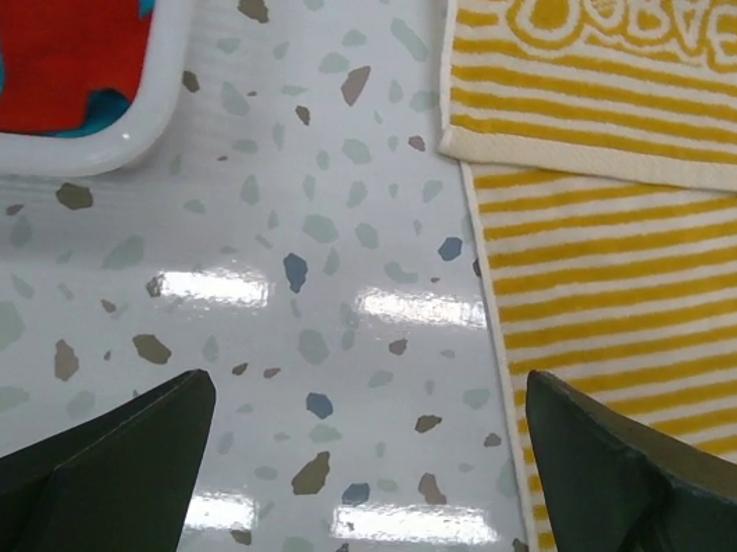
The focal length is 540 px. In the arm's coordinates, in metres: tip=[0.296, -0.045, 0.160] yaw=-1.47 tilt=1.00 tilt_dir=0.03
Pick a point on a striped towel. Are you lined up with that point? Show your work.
Striped towel: pixel (668, 72)
Where the gripper would land if lowered straight down: (342, 380)
Gap right in the image: about 0.199 m
Gap up in the image: about 0.193 m
Image right, in the arm's axes = (cos(yaw), sin(yaw)) = (cos(-1.47), sin(-1.47)) = (0.101, -0.995)
Image up, in the arm's axes = (-sin(yaw), cos(yaw)) = (0.995, 0.101)
Move = gap right * image right + gap up * image up = 0.199 * (0.101, -0.995) + 0.193 * (0.995, 0.101) = (0.212, -0.179) m
Target = tip + move = (0.296, -0.045) + (0.212, -0.179) = (0.508, -0.224) m
Distance to move = sqrt(0.212^2 + (-0.179)^2) = 0.277 m
Lined up (within 0.02 m)? 0.277 >= 0.02, so no
